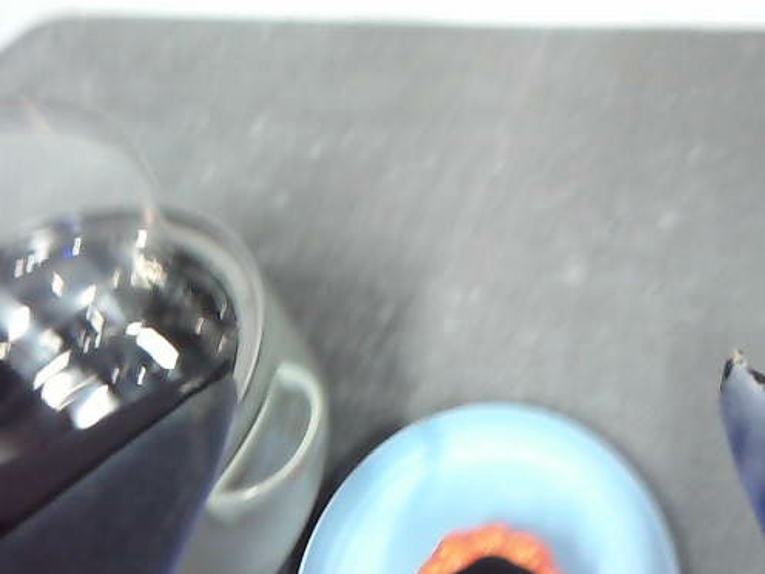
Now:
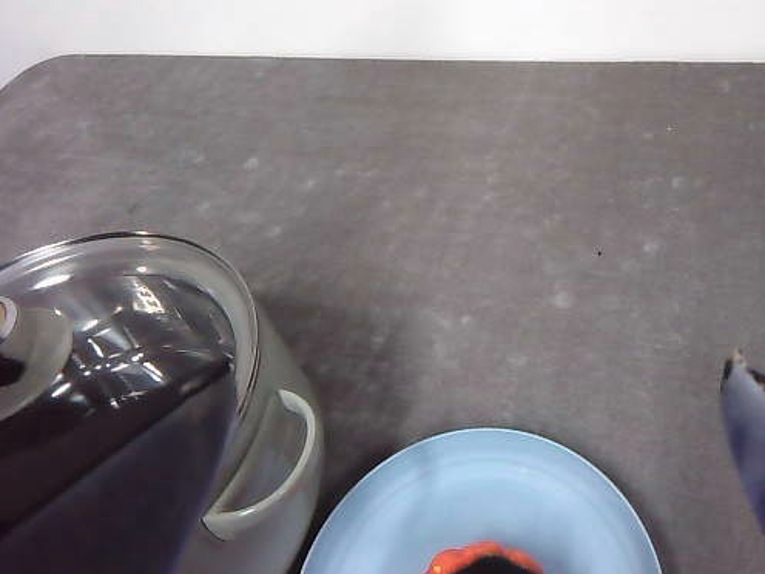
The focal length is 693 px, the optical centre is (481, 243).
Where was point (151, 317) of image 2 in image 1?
[150, 292]
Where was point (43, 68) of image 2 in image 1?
[46, 31]
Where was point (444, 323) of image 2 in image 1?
[454, 297]
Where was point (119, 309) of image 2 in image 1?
[117, 284]
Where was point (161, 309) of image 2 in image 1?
[160, 284]
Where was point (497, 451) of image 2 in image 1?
[506, 430]
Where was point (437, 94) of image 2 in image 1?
[447, 58]
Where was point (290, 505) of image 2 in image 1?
[294, 485]
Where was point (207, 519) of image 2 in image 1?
[209, 502]
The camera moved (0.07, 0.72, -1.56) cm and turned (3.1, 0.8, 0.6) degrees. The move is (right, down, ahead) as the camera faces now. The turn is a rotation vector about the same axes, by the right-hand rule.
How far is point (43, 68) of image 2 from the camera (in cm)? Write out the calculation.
Same point in image 1: (46, 31)
Lens distortion: small
Corrected for the turn = (46, 31) rotated by (-3.1, -0.8, -0.6) degrees = (37, 74)
Disparity in x = 37 - 43 = -6 px, too small to triangulate
Depth by eye: about 92.1 cm
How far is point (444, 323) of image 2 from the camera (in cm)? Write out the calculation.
Same point in image 1: (454, 297)
Lens distortion: small
Corrected for the turn = (454, 297) rotated by (-3.1, -0.8, -0.6) degrees = (445, 335)
Disparity in y = 335 - 323 = 12 px
Pixels from centre = 335 - 243 = 92 px
Depth = (focal length * move down - pixels from centre * move ahead) / disparity = (693 * 0.72 - 92 * (-1.56)) / 12 = (498.96 - (-143.52)) / 12 = 642.48 / 12 = 53.5 cm
